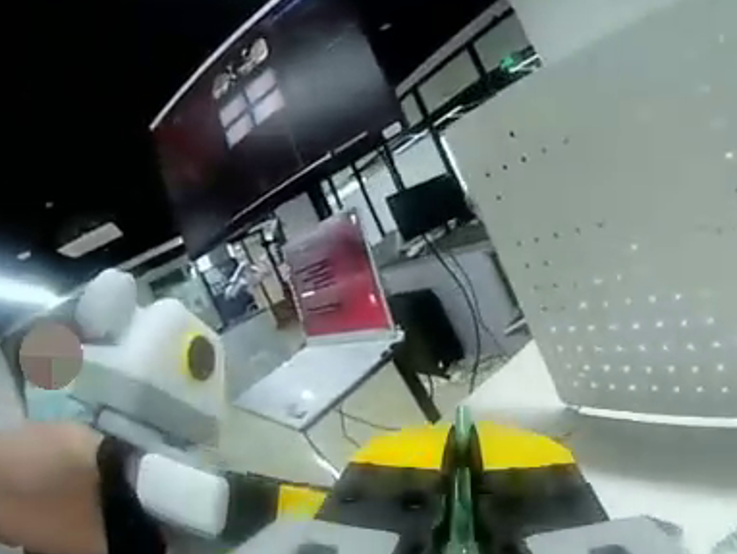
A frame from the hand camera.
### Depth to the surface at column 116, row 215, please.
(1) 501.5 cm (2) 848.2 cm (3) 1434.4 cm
(1) 501.5 cm

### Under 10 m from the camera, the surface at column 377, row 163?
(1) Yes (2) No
(1) Yes

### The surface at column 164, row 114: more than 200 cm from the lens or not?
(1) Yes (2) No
(2) No

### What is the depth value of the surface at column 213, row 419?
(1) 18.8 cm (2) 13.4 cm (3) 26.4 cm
(1) 18.8 cm

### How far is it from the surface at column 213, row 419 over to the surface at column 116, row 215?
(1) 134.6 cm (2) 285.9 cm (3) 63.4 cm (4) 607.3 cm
(4) 607.3 cm

